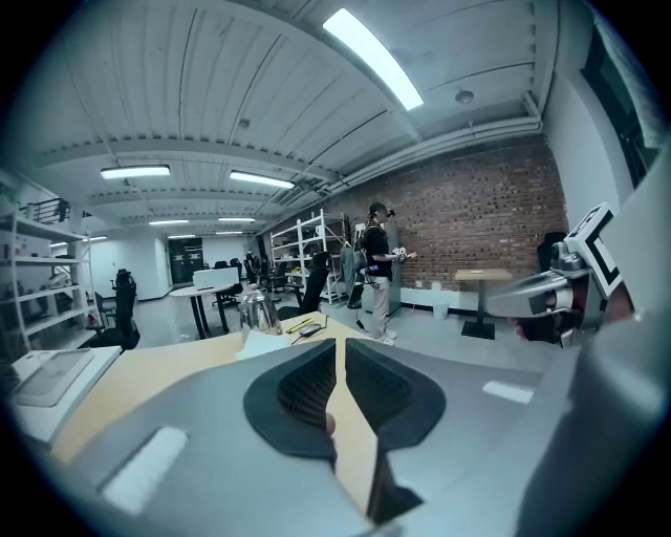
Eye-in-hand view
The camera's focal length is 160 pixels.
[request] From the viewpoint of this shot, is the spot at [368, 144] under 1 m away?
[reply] No.
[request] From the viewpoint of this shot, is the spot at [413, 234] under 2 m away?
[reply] No.
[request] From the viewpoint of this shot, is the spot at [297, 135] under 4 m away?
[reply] Yes.
